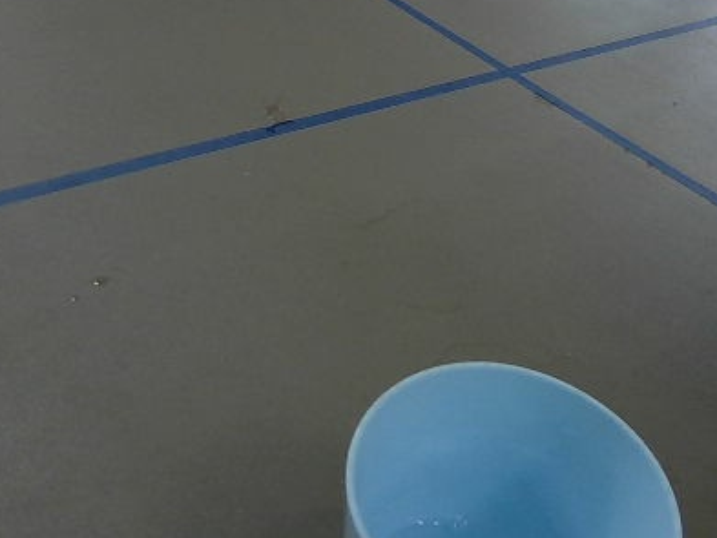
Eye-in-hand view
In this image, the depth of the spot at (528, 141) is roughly 49.5 centimeters.
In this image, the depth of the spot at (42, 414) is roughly 30.0 centimeters.
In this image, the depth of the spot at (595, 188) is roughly 46.2 centimeters.
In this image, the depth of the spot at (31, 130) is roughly 43.4 centimeters.
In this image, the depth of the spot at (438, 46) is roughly 58.5 centimeters.
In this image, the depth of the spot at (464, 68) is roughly 56.3 centimeters.
